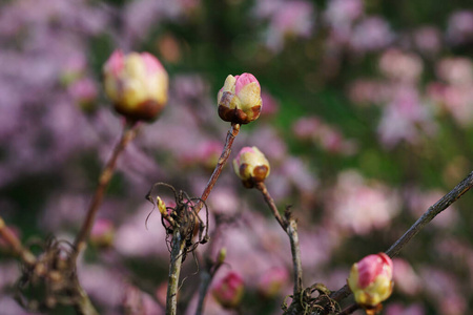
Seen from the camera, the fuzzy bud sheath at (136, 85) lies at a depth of 18 centimeters.
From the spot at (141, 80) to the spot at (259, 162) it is 4 centimeters.
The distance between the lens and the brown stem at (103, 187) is 19 centimeters.
